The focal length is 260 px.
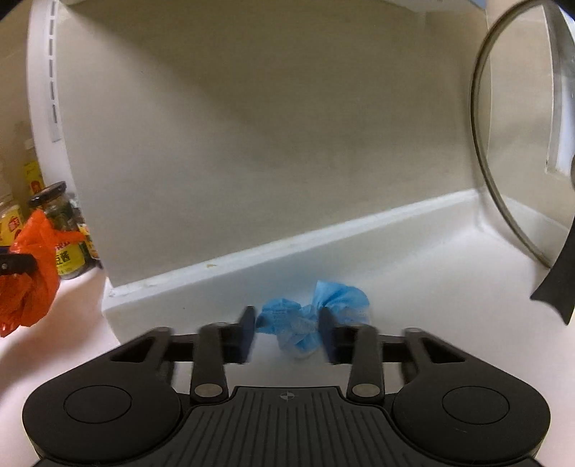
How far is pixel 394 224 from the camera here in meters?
0.243

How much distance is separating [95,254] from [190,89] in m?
0.269

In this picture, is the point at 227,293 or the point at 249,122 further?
the point at 227,293

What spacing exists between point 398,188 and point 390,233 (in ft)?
0.146

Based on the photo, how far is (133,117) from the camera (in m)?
0.127

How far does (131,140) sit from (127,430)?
0.151 metres

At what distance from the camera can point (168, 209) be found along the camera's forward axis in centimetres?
16.3

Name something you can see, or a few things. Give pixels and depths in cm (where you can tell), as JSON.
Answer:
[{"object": "white counter", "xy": [431, 269], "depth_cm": 25.5}, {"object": "crumpled blue plastic wad", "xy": [341, 298], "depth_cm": 16.9}, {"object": "glass pan lid", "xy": [521, 144]}]

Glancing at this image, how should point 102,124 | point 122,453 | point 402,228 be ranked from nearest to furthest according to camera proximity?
point 122,453, point 102,124, point 402,228

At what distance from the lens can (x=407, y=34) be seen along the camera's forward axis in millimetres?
165

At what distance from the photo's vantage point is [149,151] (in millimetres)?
141

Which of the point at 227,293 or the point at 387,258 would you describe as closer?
the point at 227,293

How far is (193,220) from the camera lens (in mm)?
174

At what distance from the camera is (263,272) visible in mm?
200

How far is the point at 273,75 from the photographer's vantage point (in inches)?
5.89

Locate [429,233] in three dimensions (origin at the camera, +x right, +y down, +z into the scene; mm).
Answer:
(163, -17, 275)

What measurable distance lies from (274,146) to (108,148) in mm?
109

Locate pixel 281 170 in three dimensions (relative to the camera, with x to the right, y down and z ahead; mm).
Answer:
(-3, -55, 185)
